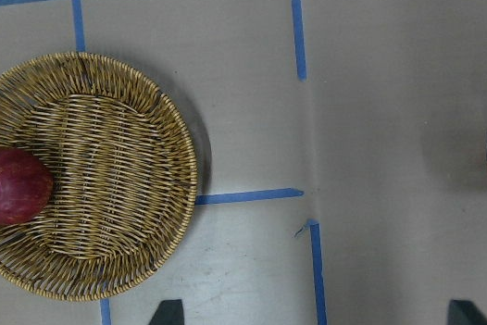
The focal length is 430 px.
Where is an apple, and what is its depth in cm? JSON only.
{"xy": [12, 182], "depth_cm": 39.9}
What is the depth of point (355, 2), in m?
0.46
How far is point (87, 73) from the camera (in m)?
0.44
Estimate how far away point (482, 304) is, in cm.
46.1
